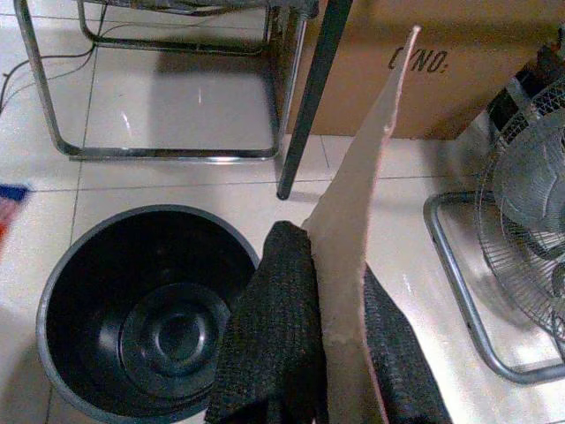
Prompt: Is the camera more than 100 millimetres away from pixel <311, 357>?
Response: No

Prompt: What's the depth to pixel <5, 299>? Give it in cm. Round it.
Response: About 64 centimetres

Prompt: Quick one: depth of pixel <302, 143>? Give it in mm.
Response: About 667 millimetres

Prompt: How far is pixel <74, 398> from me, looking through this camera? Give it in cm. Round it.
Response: About 36 centimetres

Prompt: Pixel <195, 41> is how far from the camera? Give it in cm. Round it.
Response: About 103 centimetres

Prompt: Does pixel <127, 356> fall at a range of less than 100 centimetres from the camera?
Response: Yes

